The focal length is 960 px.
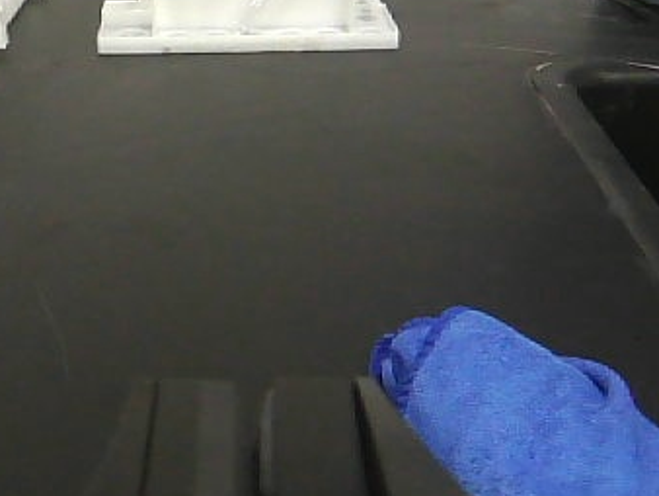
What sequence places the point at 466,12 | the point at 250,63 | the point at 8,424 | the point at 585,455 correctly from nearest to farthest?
the point at 585,455 → the point at 8,424 → the point at 250,63 → the point at 466,12

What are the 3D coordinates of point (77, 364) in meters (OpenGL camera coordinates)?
(-0.103, -0.047, -0.391)

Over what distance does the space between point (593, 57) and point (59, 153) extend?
0.385m

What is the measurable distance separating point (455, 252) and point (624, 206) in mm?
106

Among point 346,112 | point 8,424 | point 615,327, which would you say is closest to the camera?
point 8,424

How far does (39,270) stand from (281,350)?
127 mm

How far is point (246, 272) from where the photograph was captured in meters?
0.453

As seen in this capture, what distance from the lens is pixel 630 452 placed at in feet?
0.951

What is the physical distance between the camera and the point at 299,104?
0.621m

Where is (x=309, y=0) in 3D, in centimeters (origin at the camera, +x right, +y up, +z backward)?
(-1.5, 18.3, -71.1)

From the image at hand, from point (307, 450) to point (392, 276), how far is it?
358 mm

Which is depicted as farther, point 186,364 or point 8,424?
point 186,364

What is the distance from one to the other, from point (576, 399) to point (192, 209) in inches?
10.07

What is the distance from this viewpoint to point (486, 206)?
1.690 ft

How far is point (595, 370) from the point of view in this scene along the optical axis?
311 millimetres

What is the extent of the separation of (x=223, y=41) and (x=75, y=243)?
0.899 ft

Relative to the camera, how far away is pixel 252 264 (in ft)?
1.504

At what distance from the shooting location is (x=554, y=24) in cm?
76.0

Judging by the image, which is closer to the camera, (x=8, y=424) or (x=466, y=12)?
(x=8, y=424)

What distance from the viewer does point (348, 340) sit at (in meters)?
0.413

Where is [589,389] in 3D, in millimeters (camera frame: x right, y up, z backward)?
(78, -42, -303)

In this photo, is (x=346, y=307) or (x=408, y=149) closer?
(x=346, y=307)

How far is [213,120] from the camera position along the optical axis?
59.7 centimetres
